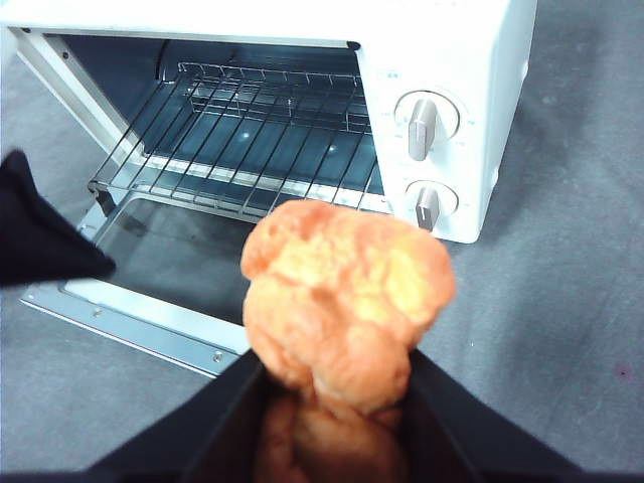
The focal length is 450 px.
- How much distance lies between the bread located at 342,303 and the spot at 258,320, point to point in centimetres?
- Around 1.9 cm.
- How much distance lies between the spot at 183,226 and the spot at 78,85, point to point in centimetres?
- Around 15.3 cm.
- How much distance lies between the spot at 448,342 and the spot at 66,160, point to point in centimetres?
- Around 49.6 cm.
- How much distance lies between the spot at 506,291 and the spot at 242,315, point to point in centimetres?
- Around 21.7 cm.
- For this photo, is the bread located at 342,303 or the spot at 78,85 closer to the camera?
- That would be the bread located at 342,303.
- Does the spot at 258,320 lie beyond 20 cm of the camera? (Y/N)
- N
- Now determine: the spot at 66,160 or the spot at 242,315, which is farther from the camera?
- I'd go with the spot at 66,160.
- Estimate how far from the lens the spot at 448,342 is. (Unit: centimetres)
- Approximately 34.0 cm.
